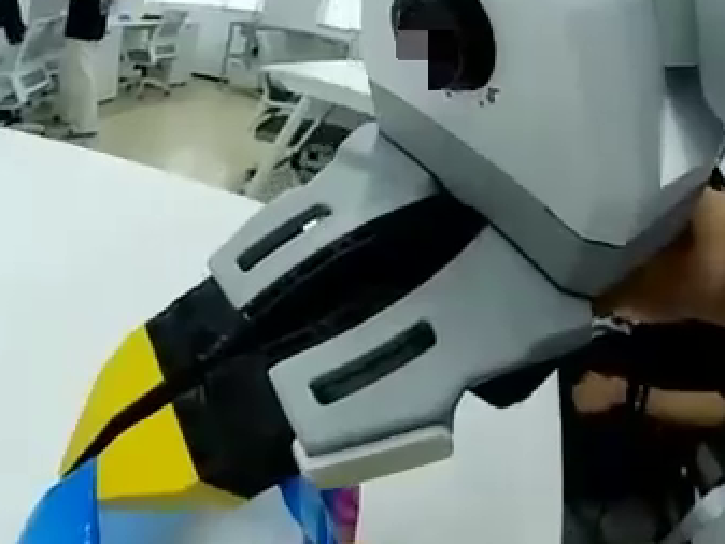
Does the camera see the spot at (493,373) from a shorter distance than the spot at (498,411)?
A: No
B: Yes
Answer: B
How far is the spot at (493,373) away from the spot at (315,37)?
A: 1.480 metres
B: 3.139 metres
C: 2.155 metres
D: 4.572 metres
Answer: D
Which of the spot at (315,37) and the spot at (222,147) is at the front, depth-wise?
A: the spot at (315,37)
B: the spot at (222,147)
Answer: B
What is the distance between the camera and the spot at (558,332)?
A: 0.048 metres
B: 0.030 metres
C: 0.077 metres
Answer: C
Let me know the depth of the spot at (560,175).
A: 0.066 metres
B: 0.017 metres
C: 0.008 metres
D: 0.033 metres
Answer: A
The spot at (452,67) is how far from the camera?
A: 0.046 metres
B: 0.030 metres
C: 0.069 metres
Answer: C
